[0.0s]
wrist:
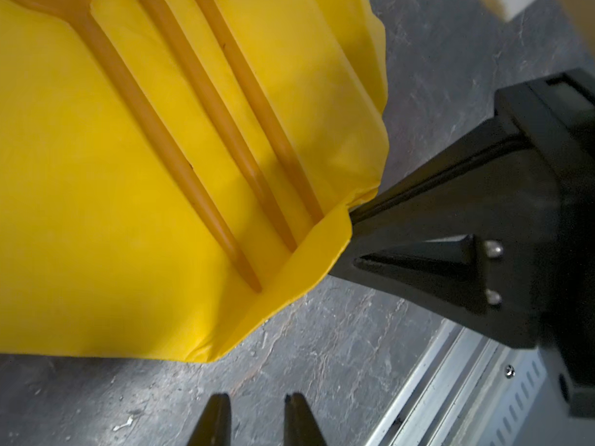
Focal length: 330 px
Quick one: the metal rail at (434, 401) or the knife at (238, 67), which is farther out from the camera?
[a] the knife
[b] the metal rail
b
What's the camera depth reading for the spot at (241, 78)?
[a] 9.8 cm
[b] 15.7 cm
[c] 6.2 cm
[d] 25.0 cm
b
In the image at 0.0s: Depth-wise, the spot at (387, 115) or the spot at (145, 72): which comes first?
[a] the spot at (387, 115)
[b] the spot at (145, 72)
b
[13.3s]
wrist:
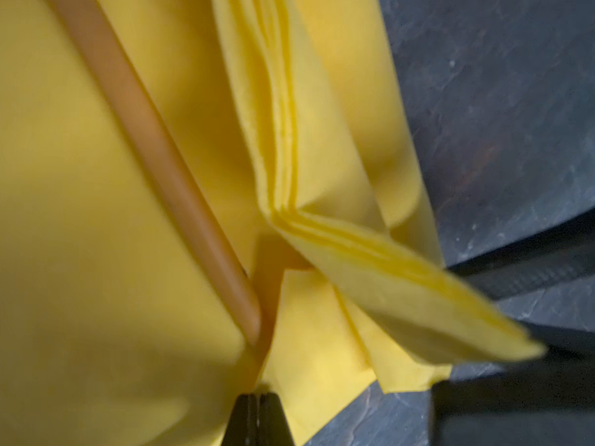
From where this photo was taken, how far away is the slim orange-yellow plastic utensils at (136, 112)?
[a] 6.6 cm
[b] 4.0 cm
a
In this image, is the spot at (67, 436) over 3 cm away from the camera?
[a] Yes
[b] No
a
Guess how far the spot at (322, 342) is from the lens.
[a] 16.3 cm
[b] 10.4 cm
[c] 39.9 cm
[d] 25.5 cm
b
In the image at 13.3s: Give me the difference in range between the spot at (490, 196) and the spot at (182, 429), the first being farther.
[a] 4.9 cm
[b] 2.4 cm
a
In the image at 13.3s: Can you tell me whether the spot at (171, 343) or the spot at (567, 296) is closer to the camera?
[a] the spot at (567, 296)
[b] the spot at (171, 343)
b
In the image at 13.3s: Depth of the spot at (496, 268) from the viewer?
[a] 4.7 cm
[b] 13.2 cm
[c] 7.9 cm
c
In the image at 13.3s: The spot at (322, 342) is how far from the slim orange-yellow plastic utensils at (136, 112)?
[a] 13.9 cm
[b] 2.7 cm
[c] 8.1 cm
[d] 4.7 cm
c
